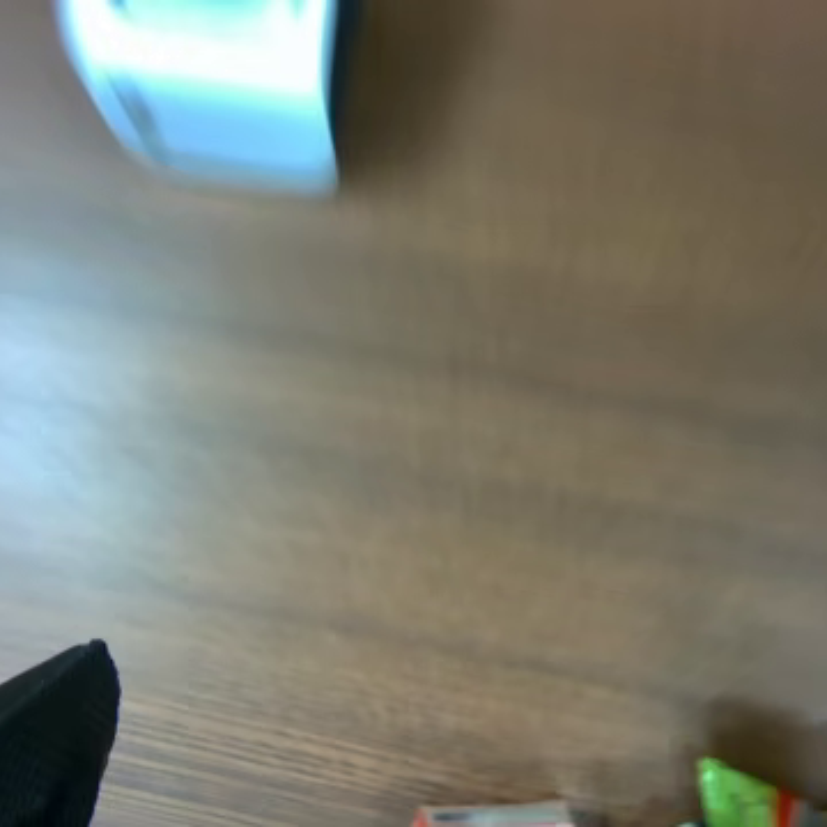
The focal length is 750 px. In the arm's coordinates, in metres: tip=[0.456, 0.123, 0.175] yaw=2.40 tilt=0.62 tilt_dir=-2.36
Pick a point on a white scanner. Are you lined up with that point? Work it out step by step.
White scanner: pixel (203, 70)
Spot straight below the gripper: (461, 601)
Offset right in the picture ≈ -0.089 m
Offset up in the picture ≈ 0.177 m
Picture right, in the arm's axes = (cos(yaw), sin(yaw)) = (cos(2.40), sin(2.40)) = (-0.737, 0.675)
Picture up, in the arm's axes = (-sin(yaw), cos(yaw)) = (-0.675, -0.737)
Move = offset right · picture right + offset up · picture up = -0.089 · (-0.737, 0.675) + 0.177 · (-0.675, -0.737) = (-0.054, -0.191) m
New position = tip + move = (0.456, 0.123) + (-0.054, -0.191) = (0.402, -0.068) m
Length of the move = √((-0.054)² + (-0.191)²) = 0.198 m
Lined up (within 0.02 m)? 0.198 ≥ 0.02, so no
